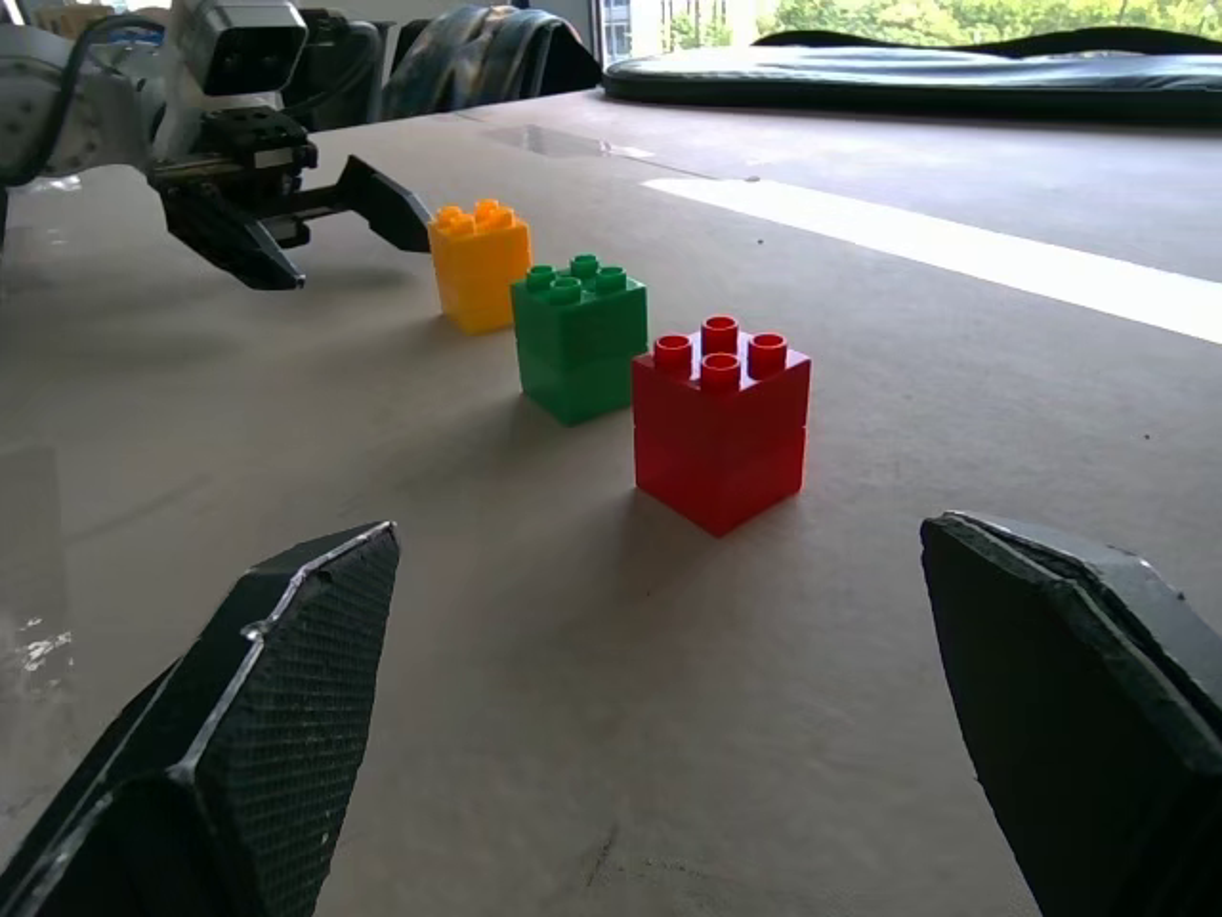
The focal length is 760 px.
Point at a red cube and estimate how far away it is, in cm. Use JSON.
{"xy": [722, 428], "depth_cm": 17.0}
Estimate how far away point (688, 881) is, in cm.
11.3
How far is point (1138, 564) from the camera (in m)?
0.073
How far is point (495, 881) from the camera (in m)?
0.115
